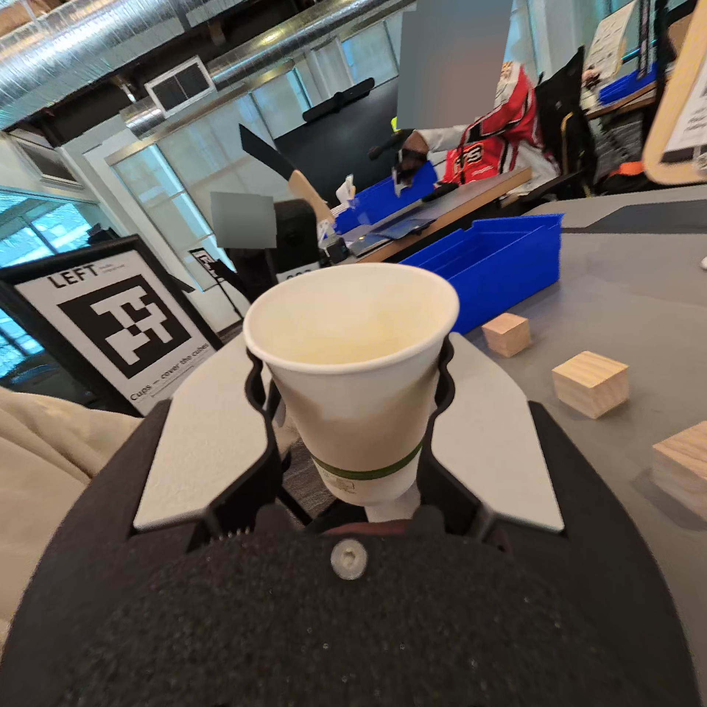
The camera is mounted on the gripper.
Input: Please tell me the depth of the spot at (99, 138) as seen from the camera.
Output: about 11.9 ft
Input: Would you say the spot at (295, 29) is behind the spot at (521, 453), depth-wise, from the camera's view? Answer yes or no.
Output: yes
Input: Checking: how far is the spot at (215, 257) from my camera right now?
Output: about 15.6 ft
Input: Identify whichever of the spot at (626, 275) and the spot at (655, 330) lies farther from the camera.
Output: the spot at (626, 275)
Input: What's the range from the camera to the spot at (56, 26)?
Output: about 7.1 ft
